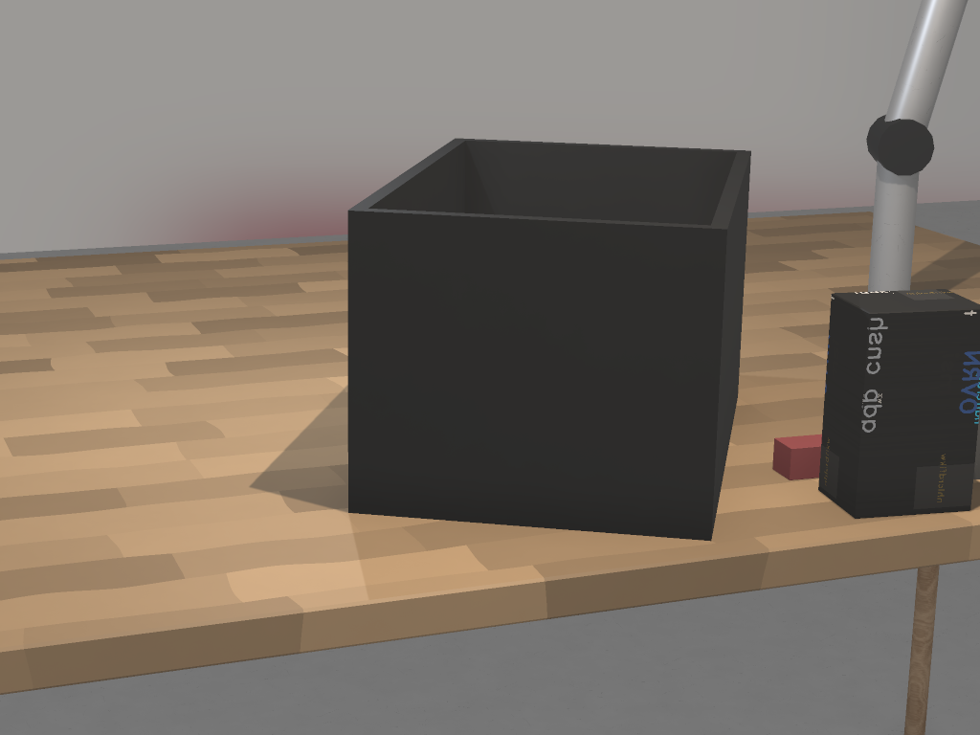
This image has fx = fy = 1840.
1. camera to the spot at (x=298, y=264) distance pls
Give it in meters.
2.17
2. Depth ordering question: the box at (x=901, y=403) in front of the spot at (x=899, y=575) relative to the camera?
yep
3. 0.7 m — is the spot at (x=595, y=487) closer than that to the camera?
nope
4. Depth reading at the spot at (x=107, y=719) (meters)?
2.56
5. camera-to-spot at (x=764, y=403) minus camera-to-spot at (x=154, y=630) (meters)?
0.51
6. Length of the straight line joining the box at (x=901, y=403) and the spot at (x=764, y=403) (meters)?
0.31
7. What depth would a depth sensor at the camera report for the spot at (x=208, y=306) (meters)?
1.95
